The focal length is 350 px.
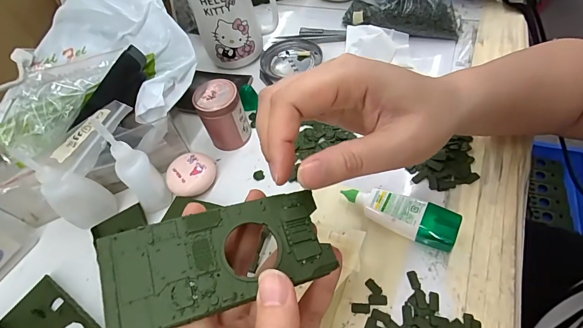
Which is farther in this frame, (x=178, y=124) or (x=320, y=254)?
(x=178, y=124)

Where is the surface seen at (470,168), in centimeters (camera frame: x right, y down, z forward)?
(16.8, 0.4, 32.3)

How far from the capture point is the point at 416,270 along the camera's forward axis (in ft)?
0.928

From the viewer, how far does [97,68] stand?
345 mm

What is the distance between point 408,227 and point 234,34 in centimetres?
29.7

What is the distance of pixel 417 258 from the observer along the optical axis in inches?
11.31

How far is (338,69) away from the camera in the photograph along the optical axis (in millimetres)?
178

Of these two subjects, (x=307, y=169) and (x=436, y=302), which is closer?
(x=307, y=169)

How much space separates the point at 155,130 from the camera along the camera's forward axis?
1.083 feet

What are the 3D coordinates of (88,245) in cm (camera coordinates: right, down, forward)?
(-19.4, 7.8, 33.9)

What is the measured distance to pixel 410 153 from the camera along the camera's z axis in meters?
0.181

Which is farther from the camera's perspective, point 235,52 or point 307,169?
point 235,52

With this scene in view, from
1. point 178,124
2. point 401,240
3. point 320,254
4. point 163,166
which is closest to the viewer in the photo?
point 320,254

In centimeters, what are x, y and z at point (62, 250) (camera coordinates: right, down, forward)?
(-21.7, 8.1, 33.7)

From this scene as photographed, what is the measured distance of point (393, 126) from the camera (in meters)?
0.183

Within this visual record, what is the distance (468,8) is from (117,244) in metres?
0.507

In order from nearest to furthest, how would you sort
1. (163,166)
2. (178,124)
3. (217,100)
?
(217,100), (163,166), (178,124)

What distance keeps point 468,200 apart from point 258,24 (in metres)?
0.325

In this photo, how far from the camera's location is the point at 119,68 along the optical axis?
1.016 ft

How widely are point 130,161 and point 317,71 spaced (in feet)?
0.691

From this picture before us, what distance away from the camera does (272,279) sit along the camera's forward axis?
0.156 m

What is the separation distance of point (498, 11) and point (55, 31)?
539 mm

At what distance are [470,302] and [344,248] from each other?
10.3cm
